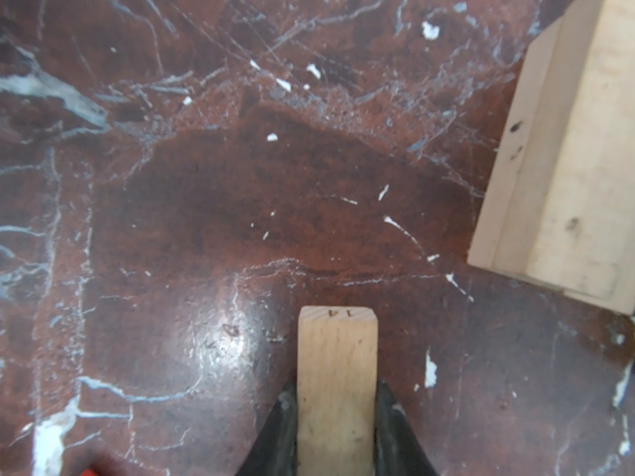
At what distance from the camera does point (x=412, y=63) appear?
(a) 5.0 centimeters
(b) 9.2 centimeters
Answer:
b
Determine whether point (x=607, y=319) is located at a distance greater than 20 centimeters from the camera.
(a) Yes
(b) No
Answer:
b
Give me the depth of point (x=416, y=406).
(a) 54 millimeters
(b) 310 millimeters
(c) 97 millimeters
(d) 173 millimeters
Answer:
c
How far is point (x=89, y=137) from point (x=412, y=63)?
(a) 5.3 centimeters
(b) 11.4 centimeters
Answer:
b
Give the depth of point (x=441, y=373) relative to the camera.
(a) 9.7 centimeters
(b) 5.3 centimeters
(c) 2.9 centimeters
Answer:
a
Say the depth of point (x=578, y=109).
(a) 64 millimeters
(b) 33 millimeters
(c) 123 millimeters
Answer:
a
